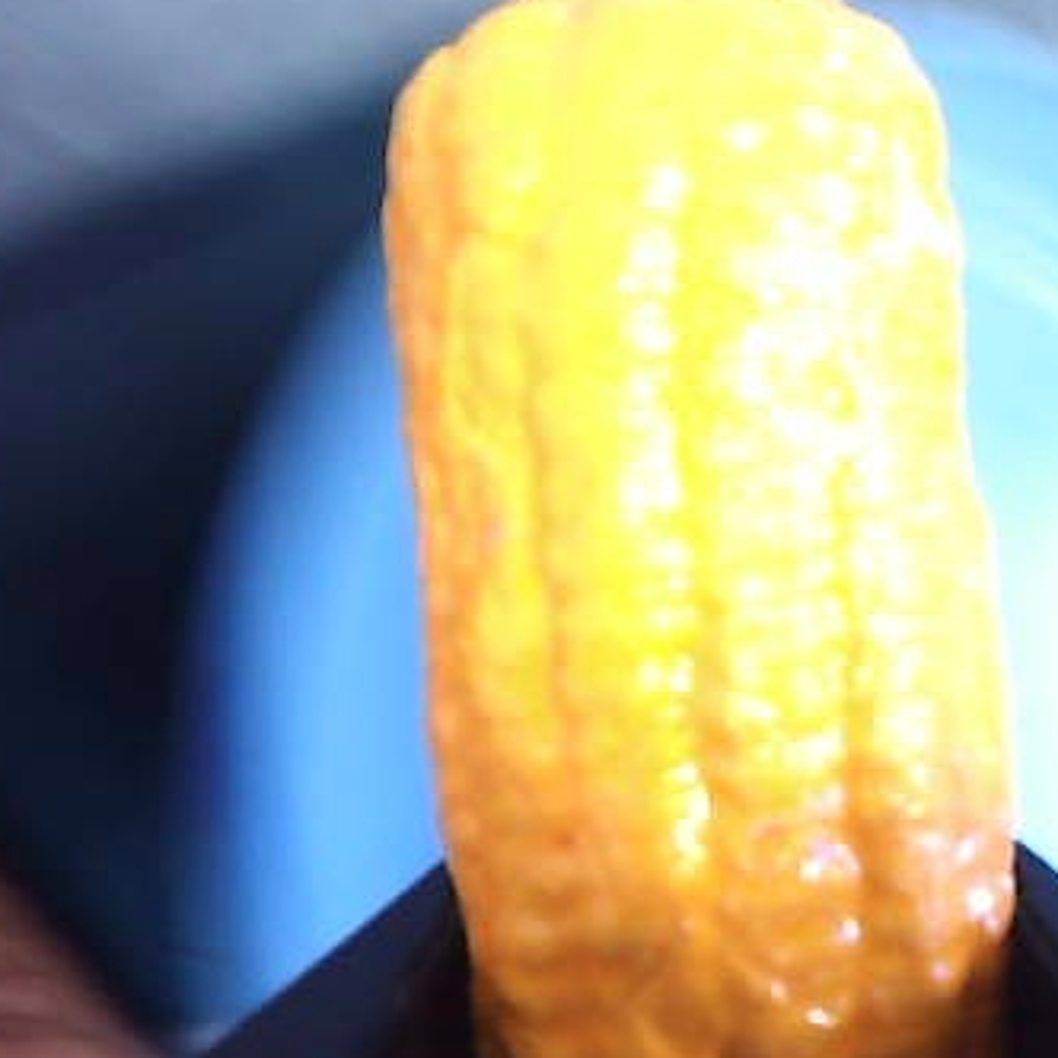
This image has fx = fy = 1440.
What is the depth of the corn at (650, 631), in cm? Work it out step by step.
True size: about 4.0 cm
Edge pixels: (430, 652), (992, 599)
Apparent size = sqrt((992 - 430)^2 + (652 - 599)^2) = 564 px
Distance = focal length * true size / apparent size = 1440 * 4.0 / 564 = 10.2 cm
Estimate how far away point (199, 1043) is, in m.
0.274
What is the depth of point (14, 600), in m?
0.286
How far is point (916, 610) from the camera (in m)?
0.098
